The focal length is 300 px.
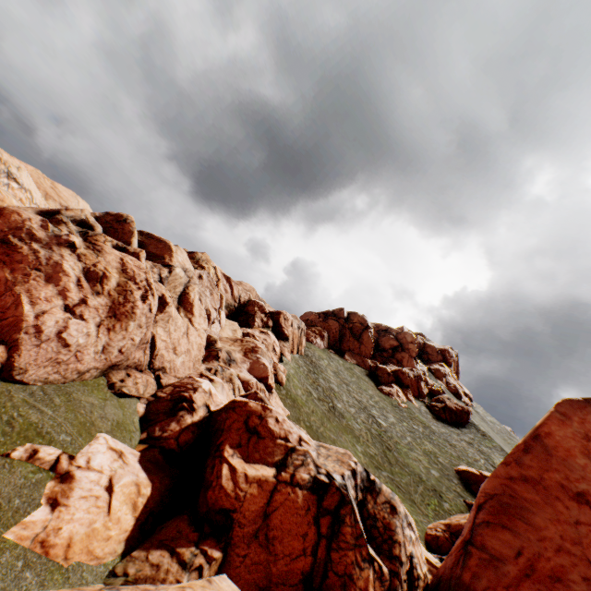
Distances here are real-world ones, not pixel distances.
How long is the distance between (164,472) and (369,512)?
28.6ft

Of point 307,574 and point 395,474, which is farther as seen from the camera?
point 395,474

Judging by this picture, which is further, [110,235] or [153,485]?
[110,235]

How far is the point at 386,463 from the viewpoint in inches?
1264

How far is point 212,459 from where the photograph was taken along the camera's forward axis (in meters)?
11.9

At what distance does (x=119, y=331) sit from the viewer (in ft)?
43.7

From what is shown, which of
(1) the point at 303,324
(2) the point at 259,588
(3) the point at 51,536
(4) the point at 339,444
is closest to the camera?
(3) the point at 51,536

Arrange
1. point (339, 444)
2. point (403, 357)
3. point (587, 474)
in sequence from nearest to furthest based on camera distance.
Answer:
1. point (587, 474)
2. point (339, 444)
3. point (403, 357)

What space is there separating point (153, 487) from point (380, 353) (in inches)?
2618

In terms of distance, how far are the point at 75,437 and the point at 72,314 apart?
4.78 m

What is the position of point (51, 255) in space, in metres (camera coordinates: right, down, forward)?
(-10.71, -1.76, 12.96)

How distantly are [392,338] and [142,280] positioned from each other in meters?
67.6

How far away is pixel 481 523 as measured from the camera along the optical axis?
1270 cm

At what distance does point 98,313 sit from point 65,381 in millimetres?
2948

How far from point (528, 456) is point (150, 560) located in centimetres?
1604

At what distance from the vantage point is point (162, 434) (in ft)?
41.0

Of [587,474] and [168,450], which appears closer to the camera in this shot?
[168,450]

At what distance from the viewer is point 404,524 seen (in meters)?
13.0

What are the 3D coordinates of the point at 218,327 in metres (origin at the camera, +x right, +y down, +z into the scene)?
(-8.23, 3.40, 31.53)

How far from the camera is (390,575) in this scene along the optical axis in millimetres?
11039

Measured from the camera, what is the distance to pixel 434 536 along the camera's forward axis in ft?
76.6

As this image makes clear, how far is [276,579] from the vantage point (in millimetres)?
9773

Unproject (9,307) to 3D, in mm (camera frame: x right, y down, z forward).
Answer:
(-10435, 421, 10789)
